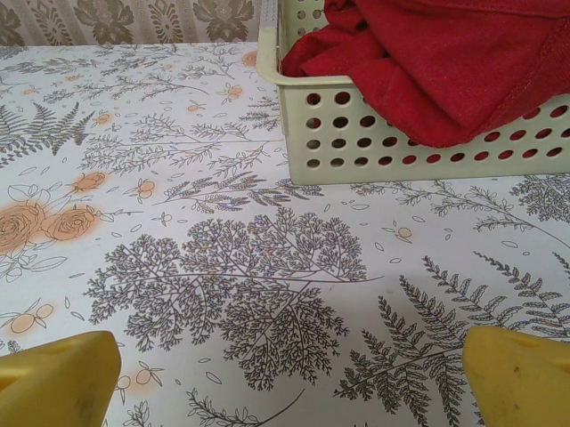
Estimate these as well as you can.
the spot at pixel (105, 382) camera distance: 88 millimetres
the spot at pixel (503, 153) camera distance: 218 millimetres
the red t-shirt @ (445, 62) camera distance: 134 millimetres
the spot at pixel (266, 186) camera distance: 238 millimetres
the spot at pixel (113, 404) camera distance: 154 millimetres
